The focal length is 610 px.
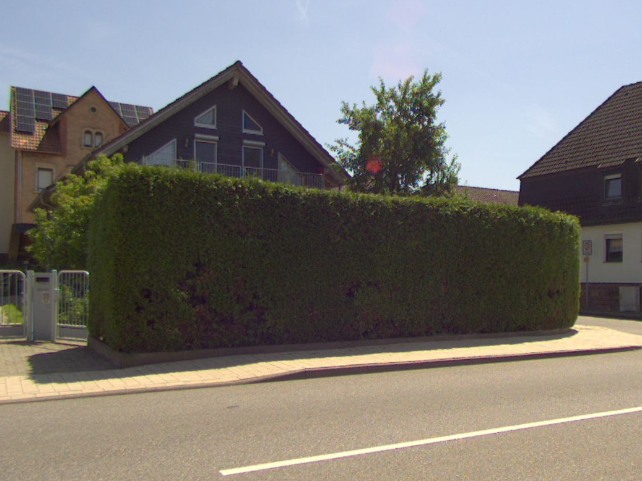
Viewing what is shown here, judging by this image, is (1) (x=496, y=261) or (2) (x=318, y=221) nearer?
(2) (x=318, y=221)

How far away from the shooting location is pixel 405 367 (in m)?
8.82

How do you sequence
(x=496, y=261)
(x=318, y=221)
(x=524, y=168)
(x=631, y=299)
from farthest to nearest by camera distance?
(x=524, y=168) > (x=631, y=299) > (x=496, y=261) > (x=318, y=221)

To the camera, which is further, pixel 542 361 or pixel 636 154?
pixel 636 154

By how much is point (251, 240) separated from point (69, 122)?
3794 centimetres

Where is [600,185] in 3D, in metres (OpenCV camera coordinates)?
(13.09, -2.49, 28.12)

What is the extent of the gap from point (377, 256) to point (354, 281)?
24.9 inches

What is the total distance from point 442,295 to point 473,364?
259 centimetres

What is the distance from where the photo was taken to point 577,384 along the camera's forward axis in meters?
7.73

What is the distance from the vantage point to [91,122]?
43.9 m

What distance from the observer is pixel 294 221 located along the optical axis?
10219mm

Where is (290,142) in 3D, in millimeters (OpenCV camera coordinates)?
(-1254, -3899, 25661)

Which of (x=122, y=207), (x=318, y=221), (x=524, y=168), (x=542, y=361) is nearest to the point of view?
(x=122, y=207)

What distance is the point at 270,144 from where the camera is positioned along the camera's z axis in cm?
2514

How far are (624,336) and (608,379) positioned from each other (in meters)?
6.01

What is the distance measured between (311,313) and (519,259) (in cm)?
514

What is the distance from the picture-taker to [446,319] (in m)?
11.8

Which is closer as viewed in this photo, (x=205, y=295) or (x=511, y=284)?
(x=205, y=295)

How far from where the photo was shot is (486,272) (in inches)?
485

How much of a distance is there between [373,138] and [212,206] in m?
11.8

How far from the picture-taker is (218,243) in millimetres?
9487

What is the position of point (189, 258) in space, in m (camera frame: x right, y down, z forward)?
(-1.98, 0.26, 9.30)

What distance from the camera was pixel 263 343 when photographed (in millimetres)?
9920
